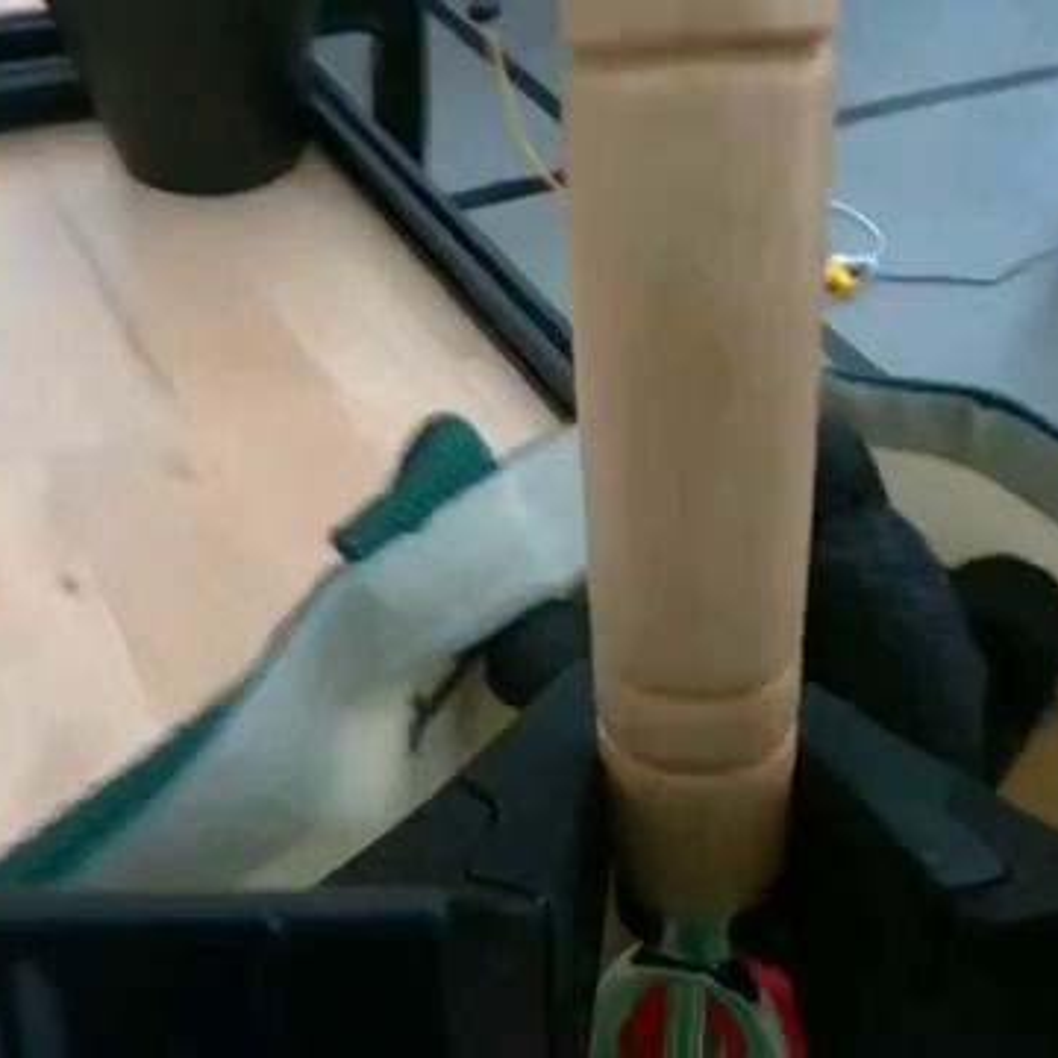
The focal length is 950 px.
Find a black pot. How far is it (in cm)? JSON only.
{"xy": [198, 63], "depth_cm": 36.5}
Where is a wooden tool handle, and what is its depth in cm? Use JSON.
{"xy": [700, 72], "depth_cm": 5.6}
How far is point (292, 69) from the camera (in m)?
0.392
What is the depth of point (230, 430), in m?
0.321
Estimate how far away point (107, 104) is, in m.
0.385
